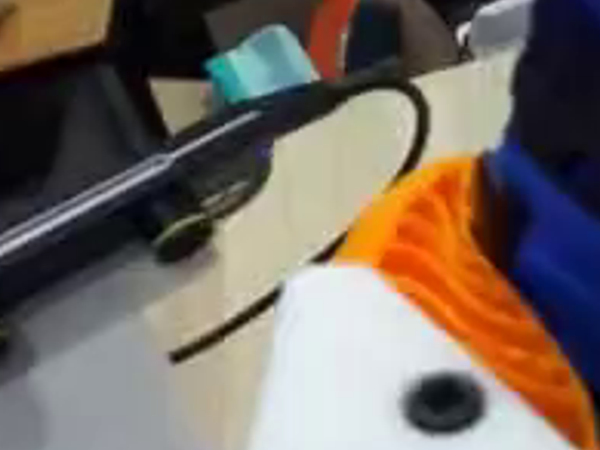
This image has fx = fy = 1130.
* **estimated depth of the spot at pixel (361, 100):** 0.94 m
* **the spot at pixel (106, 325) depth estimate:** 0.36 m
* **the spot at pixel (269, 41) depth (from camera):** 1.18 m
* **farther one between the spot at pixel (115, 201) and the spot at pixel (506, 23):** The spot at pixel (506, 23)
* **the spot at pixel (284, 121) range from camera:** 0.37 m
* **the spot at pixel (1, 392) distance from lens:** 0.35 m
